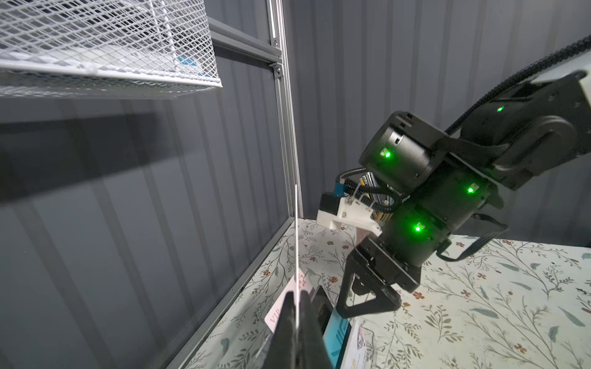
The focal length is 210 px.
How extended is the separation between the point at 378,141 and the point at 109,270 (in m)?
0.345

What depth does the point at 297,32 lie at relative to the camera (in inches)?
21.85

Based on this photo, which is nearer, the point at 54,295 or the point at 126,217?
the point at 54,295

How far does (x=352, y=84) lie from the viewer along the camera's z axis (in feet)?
1.790

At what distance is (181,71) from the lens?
0.189 meters

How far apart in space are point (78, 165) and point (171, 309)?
23.4 cm

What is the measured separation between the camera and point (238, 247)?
47.6cm

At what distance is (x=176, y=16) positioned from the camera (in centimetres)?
19.0

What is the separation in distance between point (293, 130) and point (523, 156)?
1.741 ft

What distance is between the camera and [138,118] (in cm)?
27.6

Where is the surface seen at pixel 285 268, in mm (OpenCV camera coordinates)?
(-23, 176, 463)

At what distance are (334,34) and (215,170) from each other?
43.5 centimetres

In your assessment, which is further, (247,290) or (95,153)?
(247,290)

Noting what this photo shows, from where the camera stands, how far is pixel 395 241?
228mm

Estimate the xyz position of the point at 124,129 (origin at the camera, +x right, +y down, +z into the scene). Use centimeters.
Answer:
(-21.7, -6.5, 26.2)

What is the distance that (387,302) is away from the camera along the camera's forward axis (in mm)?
215

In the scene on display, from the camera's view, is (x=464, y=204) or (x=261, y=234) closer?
(x=464, y=204)

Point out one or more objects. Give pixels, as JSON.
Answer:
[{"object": "white credit card", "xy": [297, 243]}]
